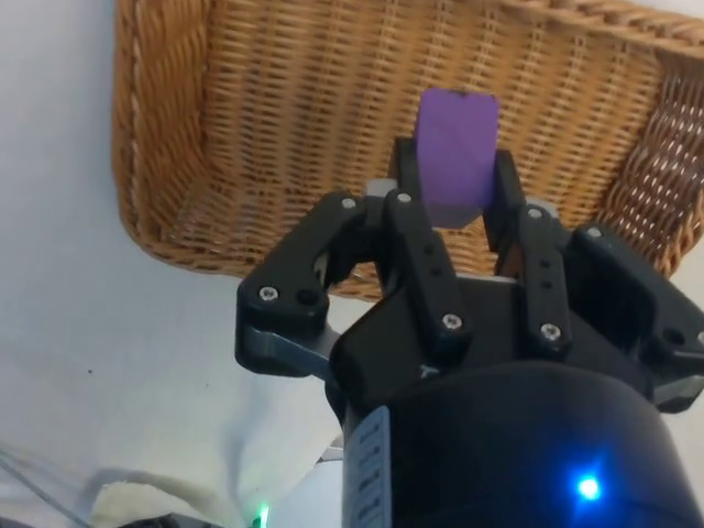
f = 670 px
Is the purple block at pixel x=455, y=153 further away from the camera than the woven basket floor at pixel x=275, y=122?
No
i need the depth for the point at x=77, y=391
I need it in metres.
Close to 0.528 metres.
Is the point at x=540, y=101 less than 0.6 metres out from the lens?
Yes
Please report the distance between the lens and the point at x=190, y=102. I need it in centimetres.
Maybe 35.2 centimetres.
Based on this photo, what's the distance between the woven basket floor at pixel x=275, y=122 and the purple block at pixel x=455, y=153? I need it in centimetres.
Straight line: 16.9 centimetres.
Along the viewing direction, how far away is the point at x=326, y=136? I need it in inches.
About 14.7 inches.
